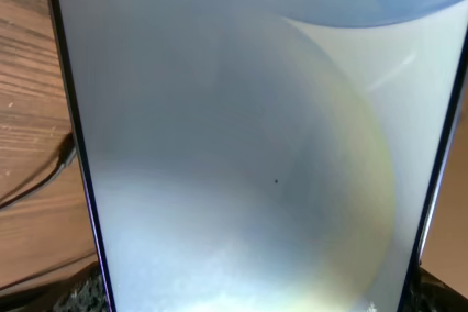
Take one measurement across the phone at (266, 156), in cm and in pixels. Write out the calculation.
Physical size ~ 7.5 cm
Endpoints: (79, 156), (446, 156)
Size in the image = 446 - 79 = 367 px
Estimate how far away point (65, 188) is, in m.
0.300
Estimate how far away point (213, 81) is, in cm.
6.7
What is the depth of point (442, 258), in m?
0.820
